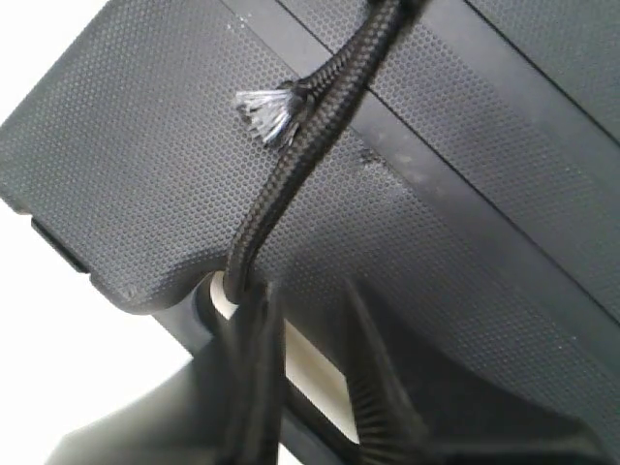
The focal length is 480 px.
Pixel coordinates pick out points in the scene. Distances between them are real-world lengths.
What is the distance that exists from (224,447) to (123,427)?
1.5 cm

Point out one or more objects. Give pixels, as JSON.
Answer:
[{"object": "textured case", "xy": [146, 185]}, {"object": "cord", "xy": [320, 116]}]

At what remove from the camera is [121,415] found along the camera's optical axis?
2.48 inches

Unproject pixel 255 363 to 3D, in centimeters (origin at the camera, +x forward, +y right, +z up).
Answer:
(8.0, -0.9, -2.6)

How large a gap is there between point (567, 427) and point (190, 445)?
0.138ft

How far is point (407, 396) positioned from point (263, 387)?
3.3 centimetres

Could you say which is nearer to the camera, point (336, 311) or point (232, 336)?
point (232, 336)

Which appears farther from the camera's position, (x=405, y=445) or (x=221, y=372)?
(x=221, y=372)

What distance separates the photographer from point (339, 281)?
0.458ft

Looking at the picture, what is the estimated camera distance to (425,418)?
58mm

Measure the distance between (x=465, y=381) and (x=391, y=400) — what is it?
13mm

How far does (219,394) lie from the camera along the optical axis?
0.223 feet

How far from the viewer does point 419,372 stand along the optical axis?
73mm

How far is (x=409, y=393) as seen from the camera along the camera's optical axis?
6.6cm

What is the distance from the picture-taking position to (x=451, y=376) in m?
0.072

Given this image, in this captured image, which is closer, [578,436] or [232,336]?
[578,436]

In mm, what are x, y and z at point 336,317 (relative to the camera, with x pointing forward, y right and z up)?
(140, 8, -31)

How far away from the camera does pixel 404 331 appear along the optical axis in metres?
0.089
